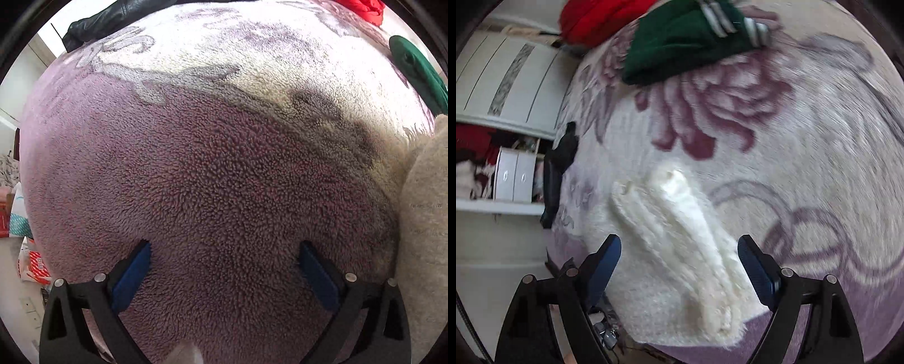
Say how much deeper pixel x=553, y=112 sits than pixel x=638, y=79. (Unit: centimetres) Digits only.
57.6
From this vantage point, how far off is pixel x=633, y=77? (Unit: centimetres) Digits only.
37.0
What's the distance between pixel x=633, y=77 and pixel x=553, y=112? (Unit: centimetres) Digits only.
105.9
